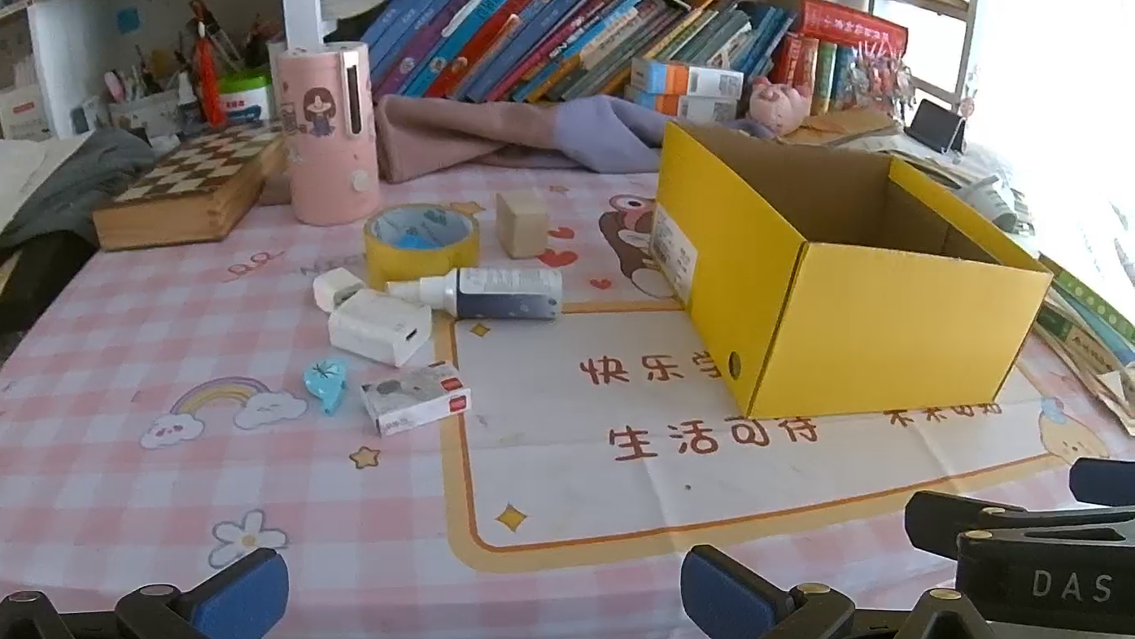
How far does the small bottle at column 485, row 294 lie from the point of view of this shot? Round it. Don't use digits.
Thirty-nine centimetres.
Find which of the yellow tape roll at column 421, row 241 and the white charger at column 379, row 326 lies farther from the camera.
The yellow tape roll.
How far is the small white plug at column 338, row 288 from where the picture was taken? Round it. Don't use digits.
Forty centimetres.
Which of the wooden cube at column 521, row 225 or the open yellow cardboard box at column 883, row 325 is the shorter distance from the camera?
The open yellow cardboard box.
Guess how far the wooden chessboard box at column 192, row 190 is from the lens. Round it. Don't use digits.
Fifty centimetres.
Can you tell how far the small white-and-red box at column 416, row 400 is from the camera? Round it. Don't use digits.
Thirty-three centimetres.
